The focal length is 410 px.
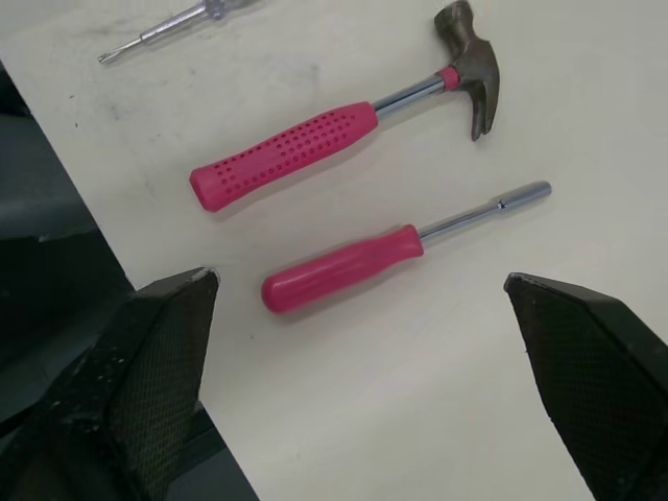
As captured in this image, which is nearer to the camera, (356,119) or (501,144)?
(356,119)

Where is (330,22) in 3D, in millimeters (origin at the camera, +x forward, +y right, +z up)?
(222, -2, 129)

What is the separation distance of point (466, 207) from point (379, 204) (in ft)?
0.164

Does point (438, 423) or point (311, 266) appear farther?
point (438, 423)

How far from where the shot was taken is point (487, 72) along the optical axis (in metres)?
0.214

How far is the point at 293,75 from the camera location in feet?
0.720

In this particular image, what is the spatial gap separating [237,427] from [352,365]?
0.068 m

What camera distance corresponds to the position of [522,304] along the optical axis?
9.7 cm

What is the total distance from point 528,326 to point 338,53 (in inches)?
7.34

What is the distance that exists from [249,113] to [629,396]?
8.03 inches

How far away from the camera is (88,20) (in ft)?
0.682

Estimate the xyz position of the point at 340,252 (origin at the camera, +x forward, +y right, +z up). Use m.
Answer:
(0.206, 0.003, 0.002)

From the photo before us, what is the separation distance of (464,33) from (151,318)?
0.219 m

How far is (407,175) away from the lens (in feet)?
0.738

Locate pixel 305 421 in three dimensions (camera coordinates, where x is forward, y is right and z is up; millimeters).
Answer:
(216, -16, -88)

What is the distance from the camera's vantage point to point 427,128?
0.743 feet

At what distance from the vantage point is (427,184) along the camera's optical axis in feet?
0.742

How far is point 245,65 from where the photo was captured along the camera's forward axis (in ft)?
0.711

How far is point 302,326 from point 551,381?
0.484 feet

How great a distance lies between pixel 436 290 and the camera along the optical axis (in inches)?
8.88
